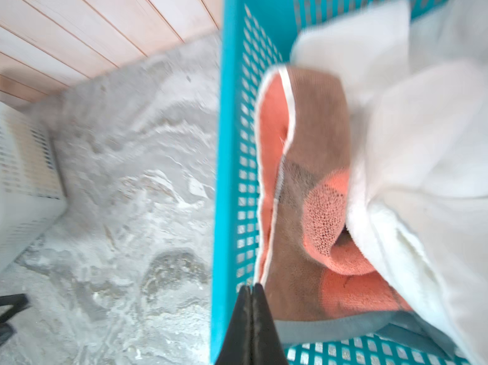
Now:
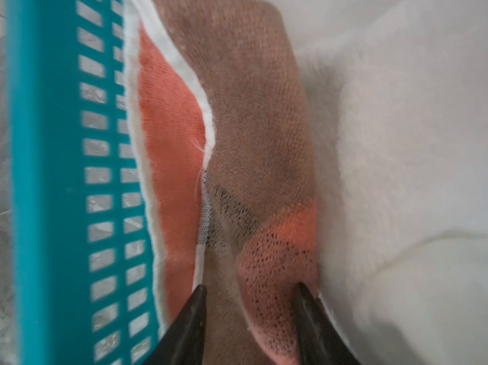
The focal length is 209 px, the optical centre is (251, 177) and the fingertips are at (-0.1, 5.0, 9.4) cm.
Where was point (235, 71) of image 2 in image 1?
[315, 104]
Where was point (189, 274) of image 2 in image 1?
[270, 214]
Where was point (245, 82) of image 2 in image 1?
[320, 106]
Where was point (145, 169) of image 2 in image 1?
[260, 149]
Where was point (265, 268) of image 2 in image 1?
[320, 203]
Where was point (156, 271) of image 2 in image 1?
[260, 203]
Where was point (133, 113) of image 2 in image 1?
[257, 120]
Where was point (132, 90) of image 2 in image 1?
[259, 109]
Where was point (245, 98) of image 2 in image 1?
[319, 115]
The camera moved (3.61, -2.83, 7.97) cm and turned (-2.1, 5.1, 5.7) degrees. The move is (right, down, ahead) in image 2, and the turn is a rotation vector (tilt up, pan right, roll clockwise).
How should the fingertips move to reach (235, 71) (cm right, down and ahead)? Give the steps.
Match in image 1: (315, 104)
Lens distortion: small
With the camera's turn undone = (315, 104) rotated by (2.1, -5.1, -5.7) degrees = (288, 92)
Disparity in x = 288 - 235 = 53 px
Pixels from centre = 288 - 251 = 37 px
Depth = (focal length · move right - pixels from centre · move ahead) / disparity = (209 · 3.61 - 37 · 7.97) / 53 = (754.49 - 294.89) / 53 = 459.6 / 53 = 8.7 cm
Right of the camera ≈ -0.7 cm
Down from the camera ≈ -4.1 cm
From the fingertips = (right, down, depth) - fingertips = (-0.7, -4.1, 8.7) - (-0.1, 5.0, 9.4) = (-0.6, -9.1, -0.7) cm
Between the fingers? no
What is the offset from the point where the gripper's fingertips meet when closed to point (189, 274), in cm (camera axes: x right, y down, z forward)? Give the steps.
Match in image 1: (270, 214)
Lens distortion: small
With the camera's turn undone = (270, 214) rotated by (2.1, -5.1, -5.7) degrees = (254, 205)
Disparity in y = 205 - 274 = -69 px
Pixels from centre = 205 - 177 = 28 px
Depth = (focal length · move down - pixels from centre · move ahead) / disparity = (209 · (-2.83) - 28 · 7.97) / (-69) = (-591.47 - 223.16) / (-69) = -814.63 / (-69) = 11.8 cm
Right of the camera ≈ -3.5 cm
Down from the camera ≈ 5.2 cm
From the fingertips = (right, down, depth) - fingertips = (-3.5, 5.2, 11.8) - (-0.1, 5.0, 9.4) = (-3.4, 0.2, 2.4) cm
Between the fingers? no
